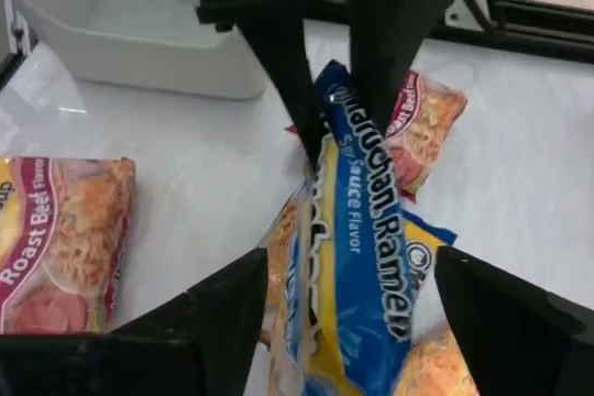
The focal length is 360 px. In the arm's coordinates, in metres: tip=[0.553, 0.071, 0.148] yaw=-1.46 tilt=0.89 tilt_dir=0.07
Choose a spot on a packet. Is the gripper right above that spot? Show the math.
Packet: at (46, 216)
Spot straight below the gripper: (350, 260)
Error right in the image ≈ -0.168 m
Error up in the image ≈ 0.060 m
Image right, in the arm's axes = (cos(yaw), sin(yaw)) = (cos(-1.46), sin(-1.46)) = (0.111, -0.994)
Image up, in the arm's axes = (-sin(yaw), cos(yaw)) = (0.994, 0.111)
Move = error right * image right + error up * image up = -0.168 * (0.111, -0.994) + 0.060 * (0.994, 0.111) = (0.041, 0.174) m
New position = tip + move = (0.553, 0.071) + (0.041, 0.174) = (0.594, 0.245) m
Length of the move = sqrt(0.041^2 + 0.174^2) = 0.179 m
Lined up (within 0.02 m)? 0.179 >= 0.02, so no
